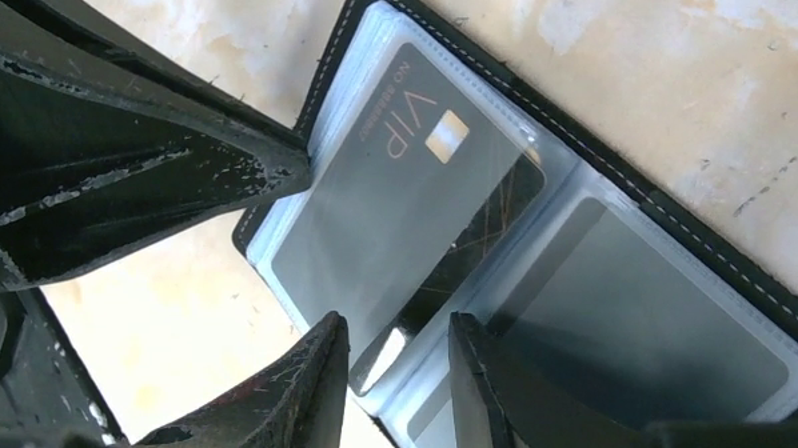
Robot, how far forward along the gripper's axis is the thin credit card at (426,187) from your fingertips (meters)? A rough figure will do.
Approximately 0.03 meters.
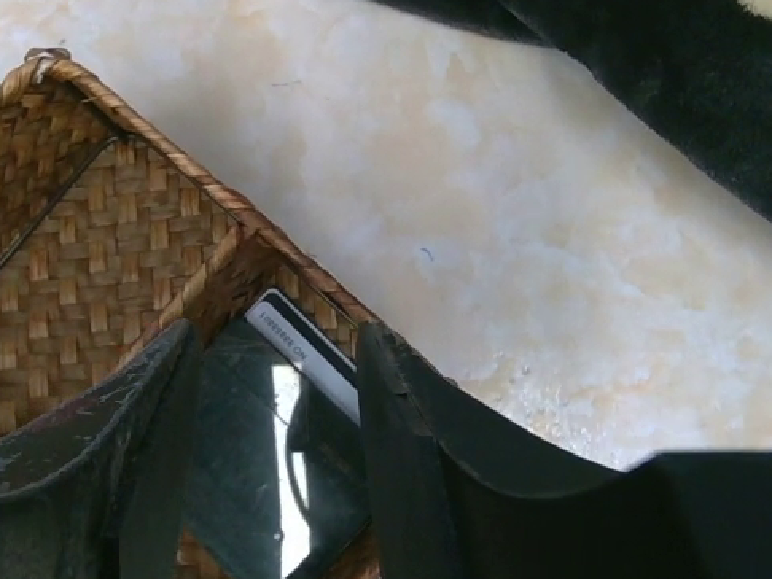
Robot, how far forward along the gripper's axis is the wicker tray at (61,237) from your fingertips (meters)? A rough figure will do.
Approximately 0.11 meters.
